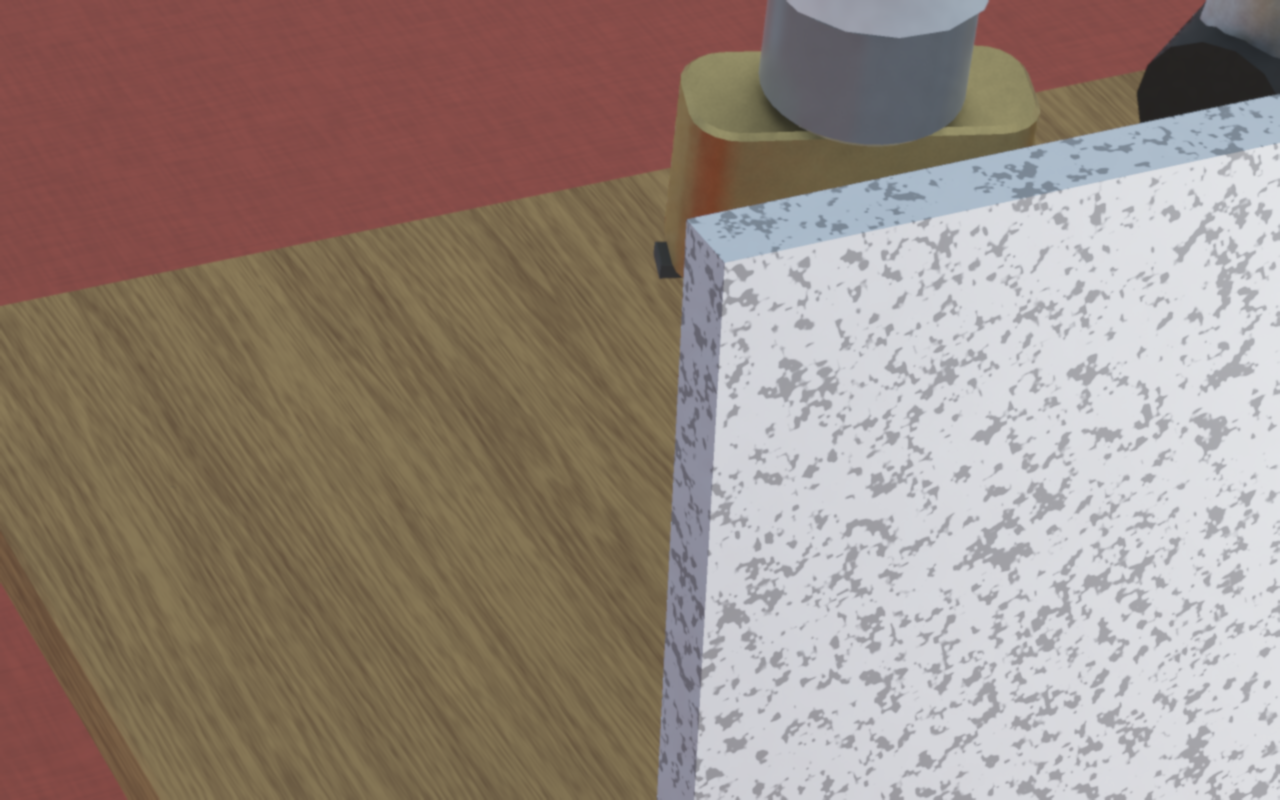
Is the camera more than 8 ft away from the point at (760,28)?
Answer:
yes
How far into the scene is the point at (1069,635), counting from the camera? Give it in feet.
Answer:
3.8
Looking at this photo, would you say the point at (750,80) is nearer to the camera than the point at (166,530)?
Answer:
yes
